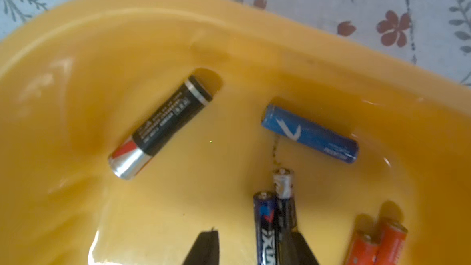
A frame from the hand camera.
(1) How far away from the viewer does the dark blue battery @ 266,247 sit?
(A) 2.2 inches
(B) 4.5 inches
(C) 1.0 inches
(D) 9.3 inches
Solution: (B) 4.5 inches
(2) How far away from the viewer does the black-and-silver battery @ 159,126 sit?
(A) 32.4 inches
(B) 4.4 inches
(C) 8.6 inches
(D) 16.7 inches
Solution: (B) 4.4 inches
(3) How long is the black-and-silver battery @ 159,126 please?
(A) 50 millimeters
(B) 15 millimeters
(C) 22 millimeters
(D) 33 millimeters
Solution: (A) 50 millimeters
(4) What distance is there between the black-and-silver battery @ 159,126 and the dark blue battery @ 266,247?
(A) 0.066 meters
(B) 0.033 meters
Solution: (A) 0.066 meters
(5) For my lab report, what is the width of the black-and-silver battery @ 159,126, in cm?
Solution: 1.2 centimeters
